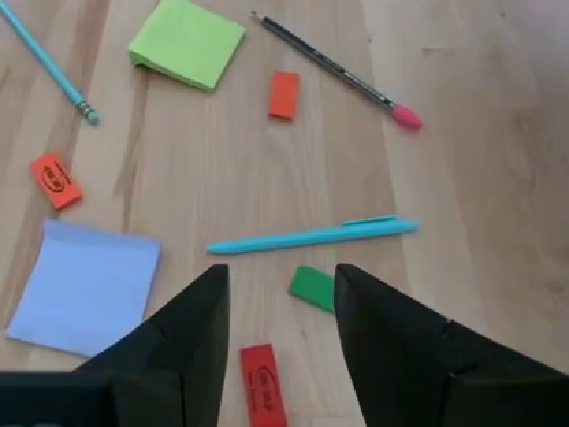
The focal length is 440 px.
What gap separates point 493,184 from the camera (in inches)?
13.52

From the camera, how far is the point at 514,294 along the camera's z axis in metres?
0.306

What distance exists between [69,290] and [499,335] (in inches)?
10.64

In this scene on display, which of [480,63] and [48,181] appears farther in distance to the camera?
[480,63]

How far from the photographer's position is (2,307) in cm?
25.8

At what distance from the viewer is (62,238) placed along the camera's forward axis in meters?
0.276

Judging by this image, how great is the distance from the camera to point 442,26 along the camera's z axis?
415mm

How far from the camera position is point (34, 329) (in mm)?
251

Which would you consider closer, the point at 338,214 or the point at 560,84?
the point at 338,214

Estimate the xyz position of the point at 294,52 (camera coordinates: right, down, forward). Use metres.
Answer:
(0.008, -0.139, 0.381)

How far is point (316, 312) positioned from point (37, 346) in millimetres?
171

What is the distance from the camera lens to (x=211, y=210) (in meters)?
0.306

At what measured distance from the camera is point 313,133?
0.345 metres

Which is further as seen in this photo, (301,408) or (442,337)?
(301,408)

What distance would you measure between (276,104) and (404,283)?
16.3cm

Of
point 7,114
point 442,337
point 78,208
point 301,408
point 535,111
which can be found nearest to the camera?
point 442,337

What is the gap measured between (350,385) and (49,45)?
35.3 cm

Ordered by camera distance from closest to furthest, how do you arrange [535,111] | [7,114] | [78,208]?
[78,208]
[7,114]
[535,111]

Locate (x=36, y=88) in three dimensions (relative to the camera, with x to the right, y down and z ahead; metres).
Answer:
(-0.200, -0.101, 0.333)

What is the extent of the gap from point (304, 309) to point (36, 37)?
0.319 metres

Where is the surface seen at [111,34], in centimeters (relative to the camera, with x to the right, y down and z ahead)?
(-15.1, -15.6, 36.7)

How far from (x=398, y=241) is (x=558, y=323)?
4.31 inches

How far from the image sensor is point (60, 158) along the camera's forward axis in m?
0.309
